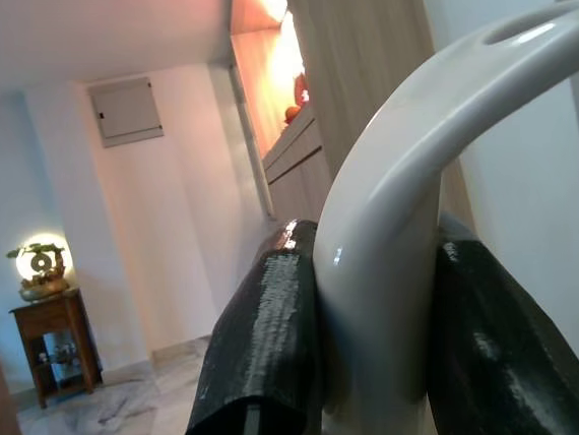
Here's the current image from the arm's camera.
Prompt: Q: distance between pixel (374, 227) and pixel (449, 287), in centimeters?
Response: 1.6

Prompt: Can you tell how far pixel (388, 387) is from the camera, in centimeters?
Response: 7.0

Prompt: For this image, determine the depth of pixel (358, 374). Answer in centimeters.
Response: 6.9

